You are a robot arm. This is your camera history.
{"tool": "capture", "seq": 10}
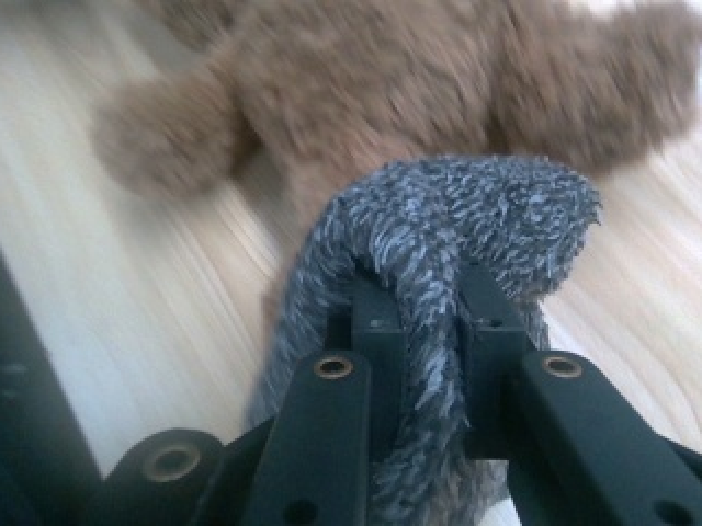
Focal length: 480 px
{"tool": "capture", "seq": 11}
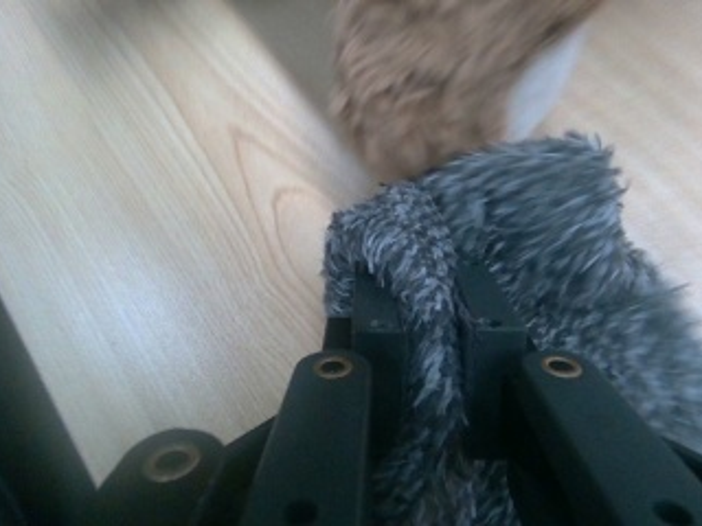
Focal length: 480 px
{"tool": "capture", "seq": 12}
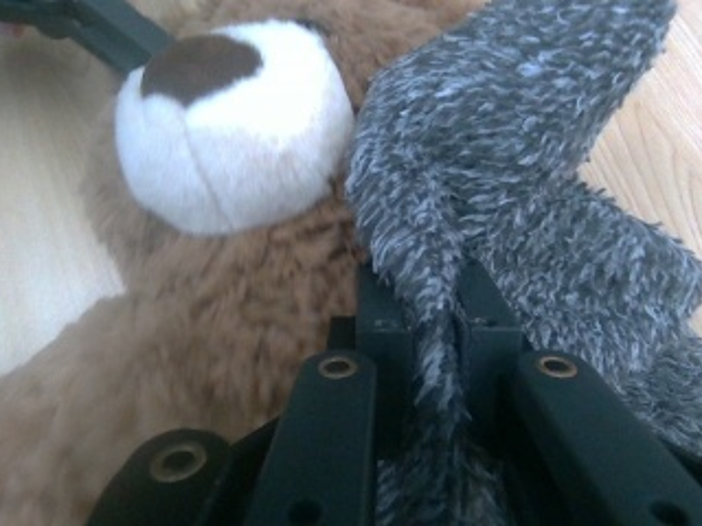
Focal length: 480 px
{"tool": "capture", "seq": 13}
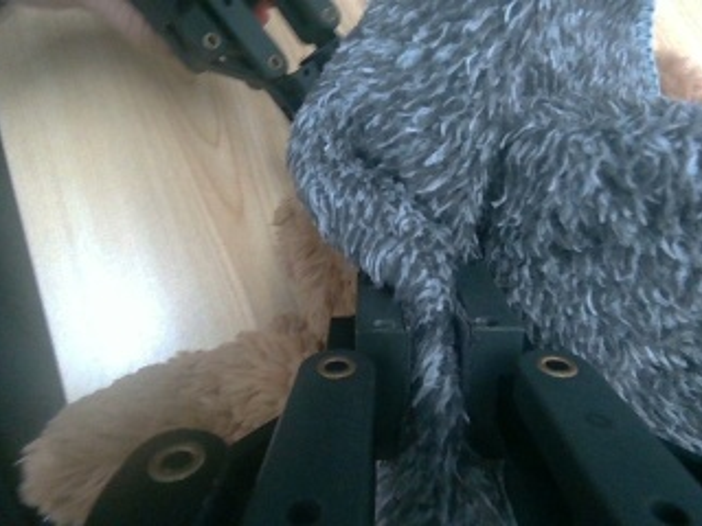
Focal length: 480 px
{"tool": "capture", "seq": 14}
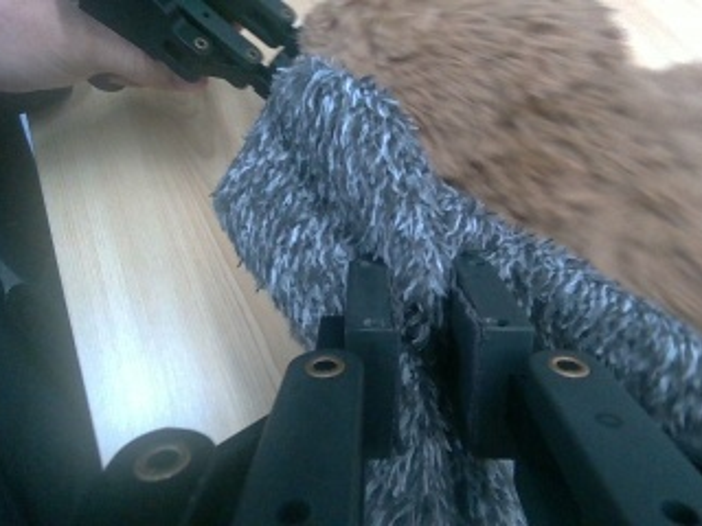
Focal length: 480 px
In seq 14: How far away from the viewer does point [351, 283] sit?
Maybe 9.3 cm.

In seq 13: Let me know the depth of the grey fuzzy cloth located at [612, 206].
Close to 9.4 cm.

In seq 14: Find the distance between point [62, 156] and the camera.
The depth is 30.0 cm.

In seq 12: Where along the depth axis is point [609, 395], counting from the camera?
6.3 cm or so.

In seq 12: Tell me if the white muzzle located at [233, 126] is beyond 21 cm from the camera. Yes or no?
no

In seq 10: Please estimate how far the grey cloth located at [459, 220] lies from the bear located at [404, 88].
~11.2 cm

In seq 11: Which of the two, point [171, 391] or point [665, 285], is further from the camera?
Point [171, 391], I'd say.

